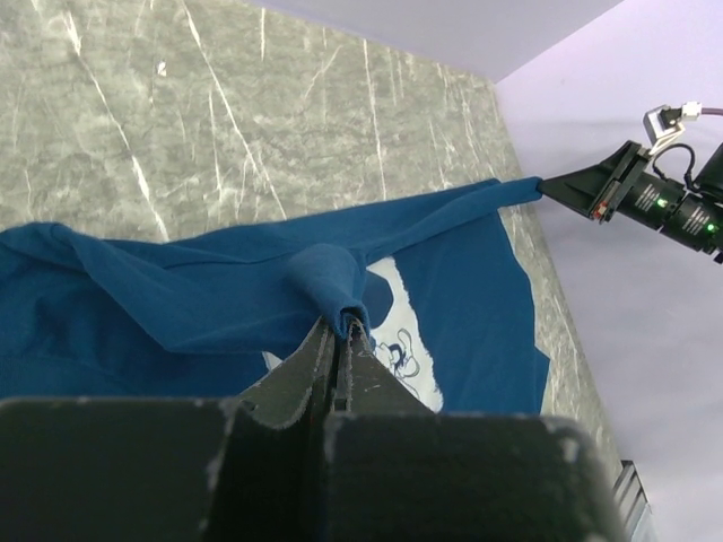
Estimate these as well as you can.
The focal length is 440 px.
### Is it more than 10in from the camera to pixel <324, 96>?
yep

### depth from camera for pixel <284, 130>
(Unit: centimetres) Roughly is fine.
Looks like 42cm.

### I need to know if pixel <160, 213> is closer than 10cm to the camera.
nope

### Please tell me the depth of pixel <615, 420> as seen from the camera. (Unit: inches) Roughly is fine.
Roughly 30in from the viewpoint.

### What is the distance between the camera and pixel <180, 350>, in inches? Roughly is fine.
10in from the camera.

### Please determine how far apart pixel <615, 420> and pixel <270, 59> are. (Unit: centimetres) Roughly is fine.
I'd say 77cm.

